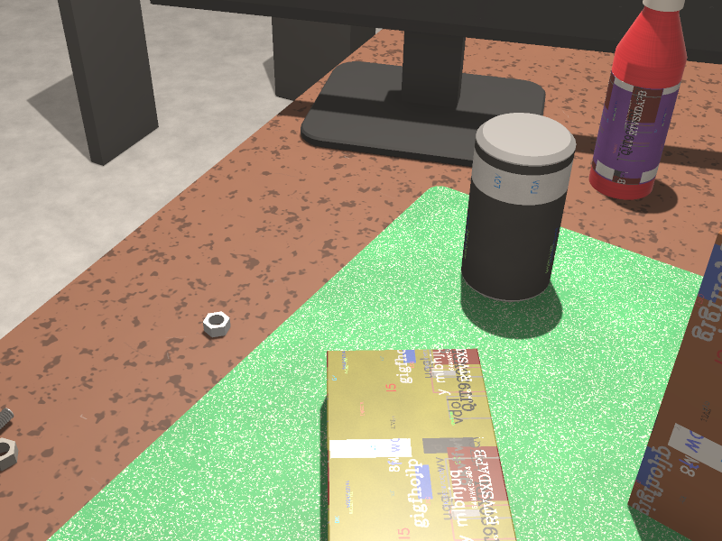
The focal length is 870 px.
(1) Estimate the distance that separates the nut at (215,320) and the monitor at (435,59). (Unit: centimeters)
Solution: 35.8 centimeters
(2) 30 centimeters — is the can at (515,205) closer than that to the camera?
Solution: nope
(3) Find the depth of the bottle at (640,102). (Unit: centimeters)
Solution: 67.9 centimeters
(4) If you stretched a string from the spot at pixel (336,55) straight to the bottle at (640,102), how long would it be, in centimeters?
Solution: 146.2 centimeters
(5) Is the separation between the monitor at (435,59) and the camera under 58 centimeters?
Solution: nope
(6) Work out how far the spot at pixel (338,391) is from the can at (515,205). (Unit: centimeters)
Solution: 17.5 centimeters
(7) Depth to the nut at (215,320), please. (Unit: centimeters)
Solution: 60.2 centimeters
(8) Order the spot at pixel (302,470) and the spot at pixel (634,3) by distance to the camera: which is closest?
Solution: the spot at pixel (302,470)
